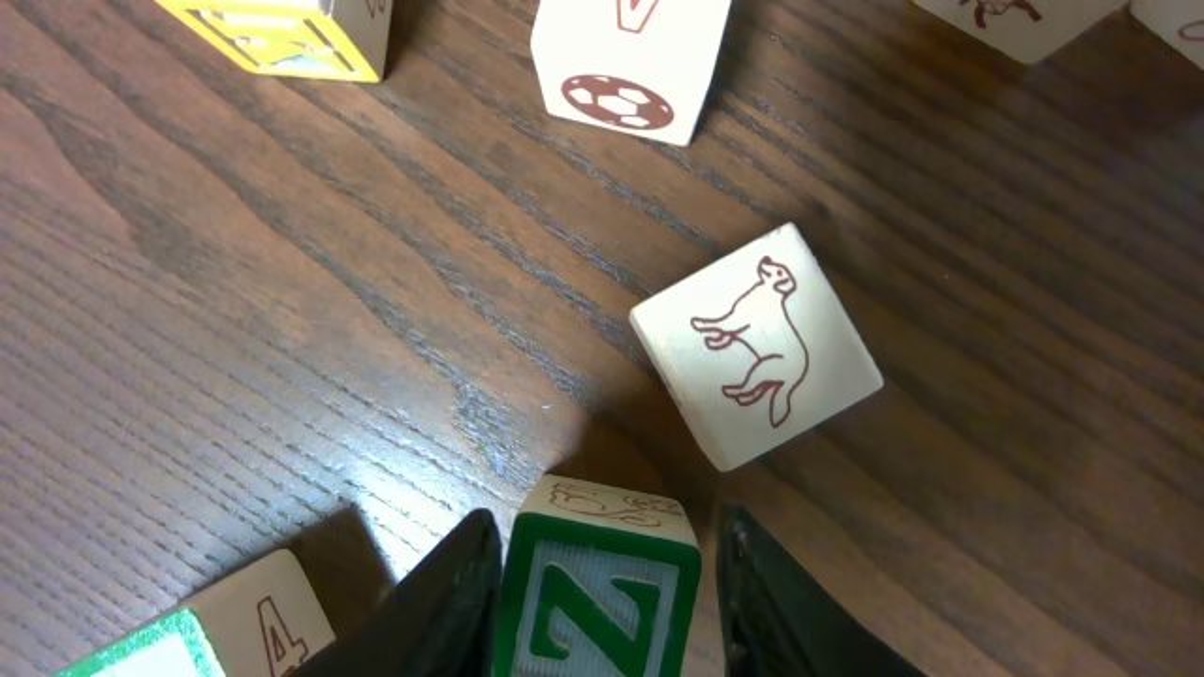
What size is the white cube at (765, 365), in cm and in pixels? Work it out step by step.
Physical size ≈ 3.0 cm
Opposite edges: (709, 265), (802, 431)
Size in pixels = √((802 − 709)² + (431 − 265)²) = 190 px
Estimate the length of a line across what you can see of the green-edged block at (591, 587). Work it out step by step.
Physical size ≈ 2.7 cm
Opposite edges: (504, 572), (693, 606)
Size in pixels = √((693 − 504)² + (606 − 572)²) = 192 px
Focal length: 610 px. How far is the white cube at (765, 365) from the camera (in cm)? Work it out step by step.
Depth = focal length × physical size / size in pixels = 610 × 3.0 / 190 = 9.6 cm
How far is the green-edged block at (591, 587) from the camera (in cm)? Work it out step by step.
Depth = focal length × physical size / size in pixels = 610 × 2.7 / 192 = 8.6 cm
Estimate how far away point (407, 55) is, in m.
0.13
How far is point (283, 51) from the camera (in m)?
0.12
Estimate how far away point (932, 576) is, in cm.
12.3
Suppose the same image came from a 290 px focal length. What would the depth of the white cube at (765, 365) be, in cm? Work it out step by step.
Depth = focal length × physical size / size in pixels = 290 × 3.0 / 190 = 4.6 cm
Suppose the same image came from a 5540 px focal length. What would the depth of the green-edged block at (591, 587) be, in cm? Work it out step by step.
Depth = focal length × physical size / size in pixels = 5540 × 2.7 / 192 = 77.9 cm
